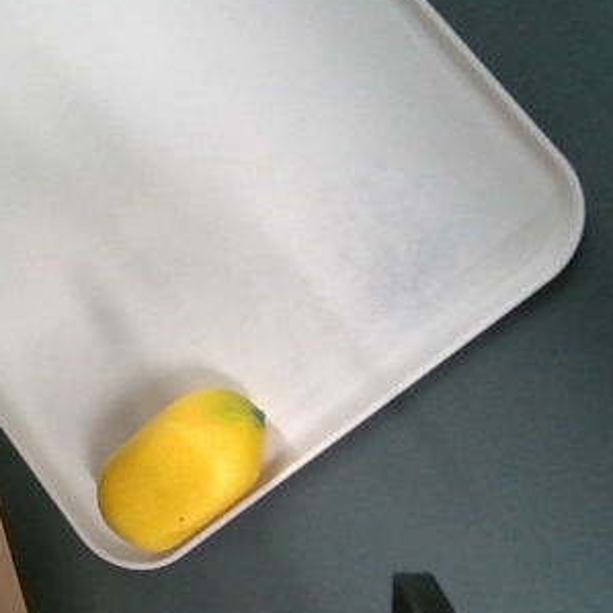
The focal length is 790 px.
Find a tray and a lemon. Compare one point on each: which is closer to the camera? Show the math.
Tray: pixel (150, 132), depth ≈ 36.3 cm
Lemon: pixel (179, 468), depth ≈ 31.9 cm
Comparison: 31.9 < 36.3
Closer to the camera: lemon
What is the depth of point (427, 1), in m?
0.33
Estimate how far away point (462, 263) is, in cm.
33.2
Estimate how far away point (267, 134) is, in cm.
35.0
